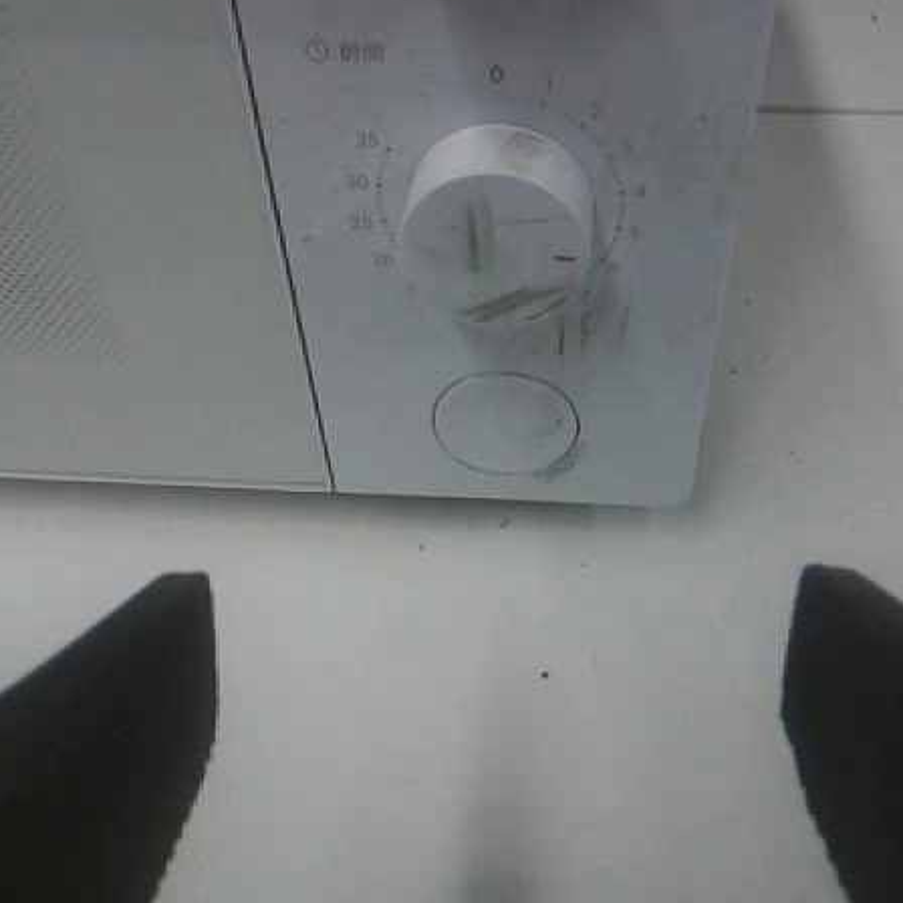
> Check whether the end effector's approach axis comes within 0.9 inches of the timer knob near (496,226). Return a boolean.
False
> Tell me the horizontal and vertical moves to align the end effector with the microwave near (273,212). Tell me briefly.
The offset is 1.7 inches left and 1.2 inches up.
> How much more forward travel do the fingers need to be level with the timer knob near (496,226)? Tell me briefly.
Approx. 3.2 inches.
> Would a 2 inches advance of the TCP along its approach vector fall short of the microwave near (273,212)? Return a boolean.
True
